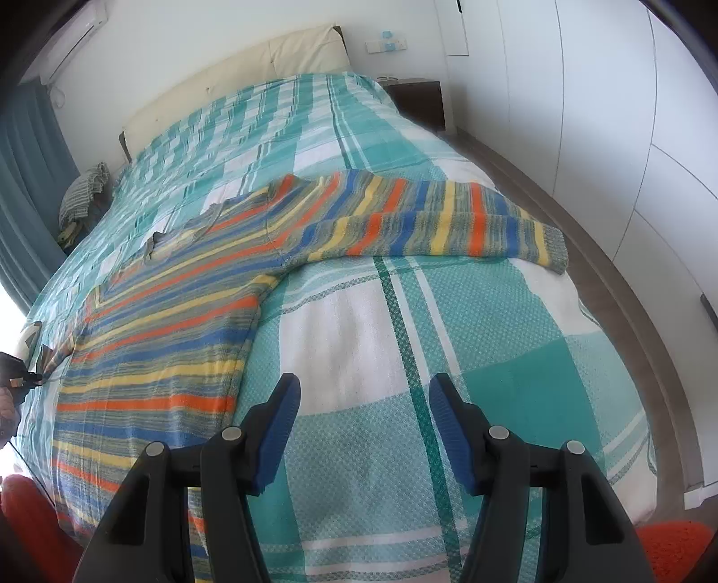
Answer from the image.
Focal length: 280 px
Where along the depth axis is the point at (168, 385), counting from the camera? Around 6.7 in
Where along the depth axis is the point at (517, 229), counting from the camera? Around 7.6 in
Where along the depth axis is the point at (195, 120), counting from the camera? Around 42.8 in
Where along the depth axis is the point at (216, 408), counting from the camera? Around 6.0 in
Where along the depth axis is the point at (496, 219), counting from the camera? Around 7.8 in
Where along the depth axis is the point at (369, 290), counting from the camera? Around 7.2 in
